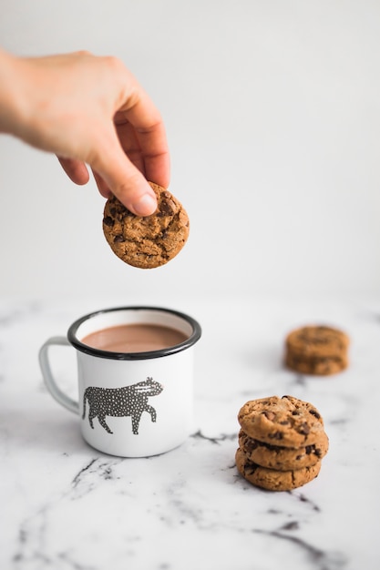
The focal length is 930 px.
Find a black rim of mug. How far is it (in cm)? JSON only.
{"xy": [134, 354], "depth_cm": 57.8}
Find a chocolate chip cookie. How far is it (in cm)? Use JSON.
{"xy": [282, 453], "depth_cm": 55.1}
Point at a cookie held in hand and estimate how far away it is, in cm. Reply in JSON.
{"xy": [147, 230], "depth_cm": 59.0}
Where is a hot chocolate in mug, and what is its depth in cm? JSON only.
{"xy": [130, 378], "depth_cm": 58.4}
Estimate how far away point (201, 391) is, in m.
0.70
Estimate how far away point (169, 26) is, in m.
0.84
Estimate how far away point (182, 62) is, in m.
0.85
